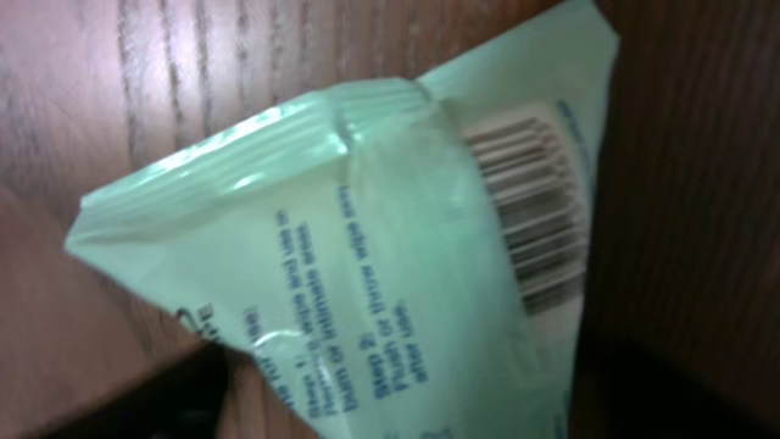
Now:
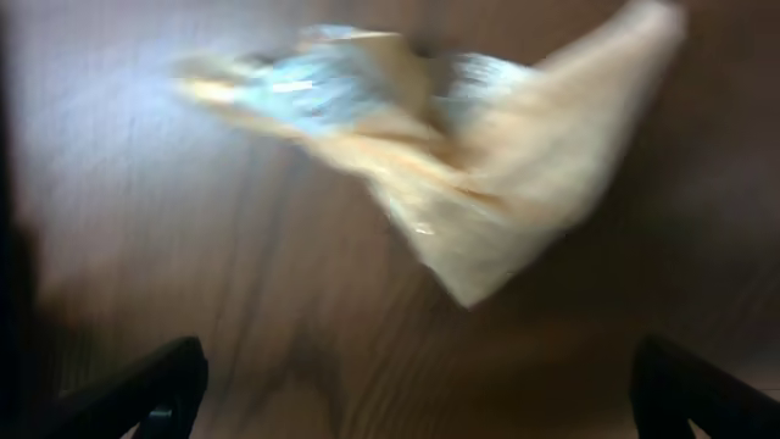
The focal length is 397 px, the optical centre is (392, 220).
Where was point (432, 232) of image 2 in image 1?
out of view
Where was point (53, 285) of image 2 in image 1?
out of view
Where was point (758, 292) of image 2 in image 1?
out of view
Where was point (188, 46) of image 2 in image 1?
out of view
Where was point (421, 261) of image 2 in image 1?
out of view
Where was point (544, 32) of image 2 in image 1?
out of view
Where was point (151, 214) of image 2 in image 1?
out of view
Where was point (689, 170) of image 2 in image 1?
out of view
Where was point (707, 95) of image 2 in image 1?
out of view
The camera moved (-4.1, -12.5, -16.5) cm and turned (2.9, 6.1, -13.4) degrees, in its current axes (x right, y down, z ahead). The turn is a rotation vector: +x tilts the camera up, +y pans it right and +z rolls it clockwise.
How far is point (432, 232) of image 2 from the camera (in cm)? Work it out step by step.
In image 1: out of view, so can't triangulate
Depth: about 18.1 cm
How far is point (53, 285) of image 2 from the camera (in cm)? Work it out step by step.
In image 1: out of view, so can't triangulate
Depth: about 22.0 cm
